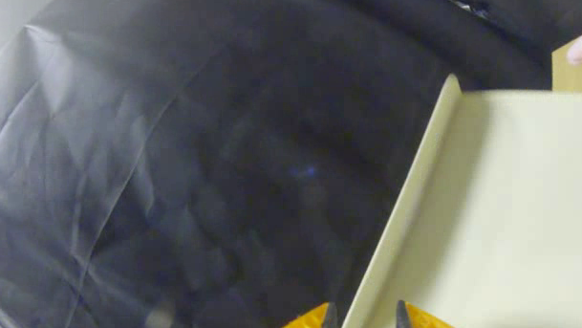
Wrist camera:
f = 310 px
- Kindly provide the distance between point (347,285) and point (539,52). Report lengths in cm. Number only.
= 82.9
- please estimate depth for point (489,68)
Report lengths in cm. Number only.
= 58.8
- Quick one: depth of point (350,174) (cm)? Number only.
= 49.6
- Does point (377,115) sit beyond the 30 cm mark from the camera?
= yes
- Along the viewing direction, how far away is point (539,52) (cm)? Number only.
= 60.2
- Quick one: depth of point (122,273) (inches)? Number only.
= 16.9
